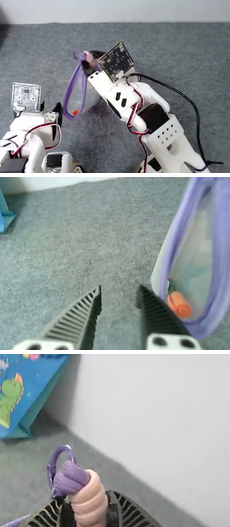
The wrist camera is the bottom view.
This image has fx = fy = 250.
<question>depth check: the white wall at (177, 394) vs the blue gift bag at (15, 378), which is farther</question>
<answer>The blue gift bag.</answer>
<question>Which is the closer of the two, the spot at (77, 495) or the spot at (128, 430)?</question>
<answer>The spot at (77, 495).</answer>
<question>Determine whether the spot at (54, 506) is positioned at a distance of less than 8 inches from the camera.</question>
<answer>Yes.</answer>
<question>Which of these two is further from the camera: the spot at (207, 391), the spot at (151, 406)?</question>
<answer>The spot at (151, 406).</answer>
